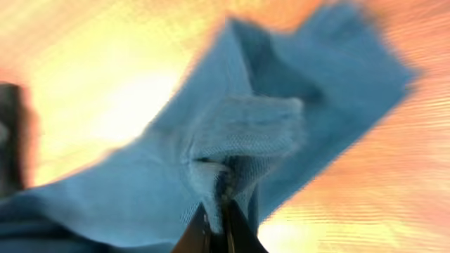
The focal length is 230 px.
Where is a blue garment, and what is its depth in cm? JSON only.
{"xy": [285, 94], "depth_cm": 18.8}
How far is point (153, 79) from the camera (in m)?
0.262
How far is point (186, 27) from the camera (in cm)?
24.4
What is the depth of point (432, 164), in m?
0.153
